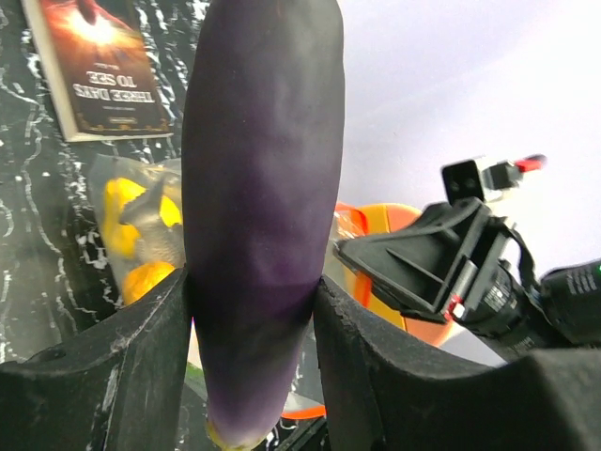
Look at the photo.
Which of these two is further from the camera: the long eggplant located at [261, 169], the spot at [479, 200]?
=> The spot at [479, 200].
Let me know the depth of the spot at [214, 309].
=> 128 mm.
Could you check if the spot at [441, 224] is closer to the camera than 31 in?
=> Yes.
